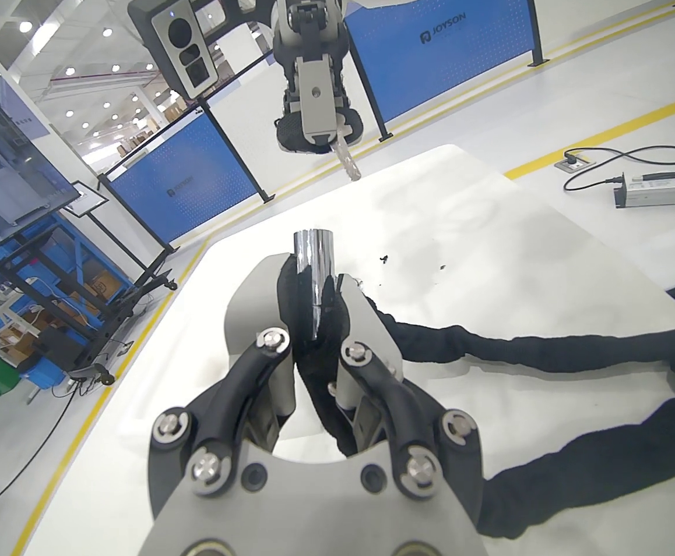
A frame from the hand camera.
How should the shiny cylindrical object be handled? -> It should be gripped firmly but gently around its sides, so that its smooth surface neither slips nor becomes scratched.
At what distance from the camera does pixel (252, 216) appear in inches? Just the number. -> 121.9
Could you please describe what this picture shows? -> A robotic gripper holds a shiny metallic cylinder above a white table, with black fabric-like lengths on the table, another robotic arm opposite, and blue barrier panels in a bright industrial space.
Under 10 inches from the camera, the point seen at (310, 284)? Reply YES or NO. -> YES.
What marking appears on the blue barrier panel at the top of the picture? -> The blue panel bears the word "JOYSON" in dark lettering beside a small logo.
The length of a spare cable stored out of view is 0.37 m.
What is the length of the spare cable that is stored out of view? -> The spare cable is 0.37 m long.
